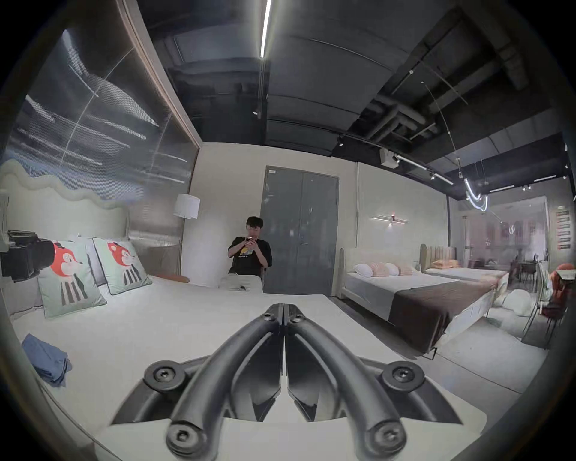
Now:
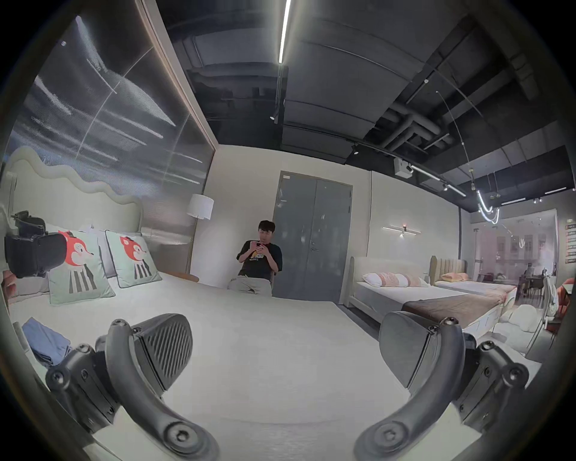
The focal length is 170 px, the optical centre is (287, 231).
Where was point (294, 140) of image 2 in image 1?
[278, 134]
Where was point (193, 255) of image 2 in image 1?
[182, 256]
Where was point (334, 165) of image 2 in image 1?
[319, 158]
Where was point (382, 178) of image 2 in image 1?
[368, 169]
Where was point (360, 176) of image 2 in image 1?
[346, 167]
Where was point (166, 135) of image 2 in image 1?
[149, 136]
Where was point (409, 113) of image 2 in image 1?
[394, 104]
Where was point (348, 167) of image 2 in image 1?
[333, 159]
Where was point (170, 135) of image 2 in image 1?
[153, 136]
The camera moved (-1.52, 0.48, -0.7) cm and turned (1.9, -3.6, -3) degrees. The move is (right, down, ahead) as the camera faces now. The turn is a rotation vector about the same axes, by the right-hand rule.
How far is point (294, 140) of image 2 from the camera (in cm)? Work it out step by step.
Same point in image 1: (278, 134)
Lens distortion: too large to triangulate
Estimated depth ≈ 283.9 cm
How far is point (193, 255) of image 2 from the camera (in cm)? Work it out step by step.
Same point in image 1: (182, 256)
Lens distortion: too large to triangulate
Estimated depth ≈ 279.4 cm
